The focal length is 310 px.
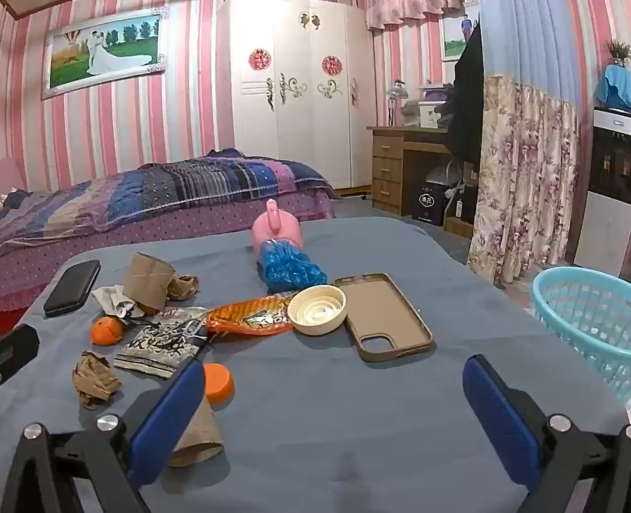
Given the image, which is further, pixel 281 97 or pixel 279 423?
pixel 281 97

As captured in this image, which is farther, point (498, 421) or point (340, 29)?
point (340, 29)

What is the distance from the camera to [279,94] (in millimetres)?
2560

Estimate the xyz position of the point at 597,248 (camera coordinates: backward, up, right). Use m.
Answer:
(-1.287, 0.067, 1.678)

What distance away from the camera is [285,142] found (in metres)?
2.74

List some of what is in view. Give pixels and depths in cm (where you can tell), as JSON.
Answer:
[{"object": "orange wrapper", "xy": [248, 317], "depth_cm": 33.8}, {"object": "orange cap", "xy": [219, 381], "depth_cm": 23.7}, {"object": "light-blue basket", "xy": [602, 321]}, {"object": "cream lid", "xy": [317, 309], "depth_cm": 32.7}, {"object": "flattened cardboard tube", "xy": [197, 431], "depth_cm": 17.2}, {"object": "crumpled brown wad", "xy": [94, 379], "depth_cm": 20.7}]

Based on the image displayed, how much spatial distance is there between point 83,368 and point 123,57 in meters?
3.30

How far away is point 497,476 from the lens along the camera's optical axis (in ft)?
0.47

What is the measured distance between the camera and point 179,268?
18.08 inches

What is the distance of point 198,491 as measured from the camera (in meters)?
0.15

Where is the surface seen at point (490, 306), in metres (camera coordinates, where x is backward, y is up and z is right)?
(-0.327, -0.059, 0.209)

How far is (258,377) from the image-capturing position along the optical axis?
255 millimetres

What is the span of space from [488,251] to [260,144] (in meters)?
2.15

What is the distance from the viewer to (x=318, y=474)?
0.549 feet

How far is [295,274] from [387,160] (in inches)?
92.79

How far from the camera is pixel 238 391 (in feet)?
0.79

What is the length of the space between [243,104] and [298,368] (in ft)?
8.78

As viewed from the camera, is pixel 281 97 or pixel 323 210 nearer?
pixel 323 210
